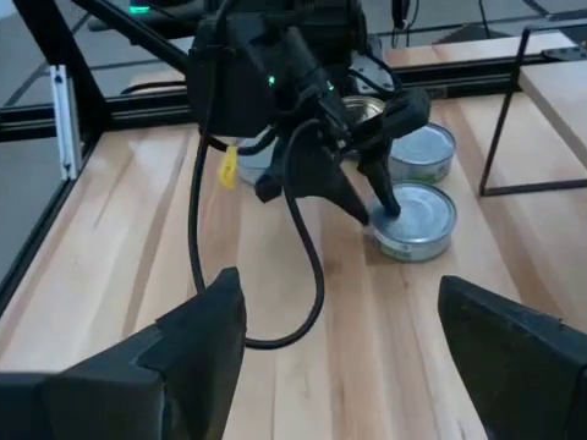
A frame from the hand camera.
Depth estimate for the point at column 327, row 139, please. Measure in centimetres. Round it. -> 32 cm
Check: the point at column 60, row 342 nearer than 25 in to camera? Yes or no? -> Yes
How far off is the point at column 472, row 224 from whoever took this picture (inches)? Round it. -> 16 in
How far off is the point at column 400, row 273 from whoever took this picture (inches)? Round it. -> 15 in
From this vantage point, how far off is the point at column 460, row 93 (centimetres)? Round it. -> 58 cm
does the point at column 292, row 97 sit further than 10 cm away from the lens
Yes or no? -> Yes
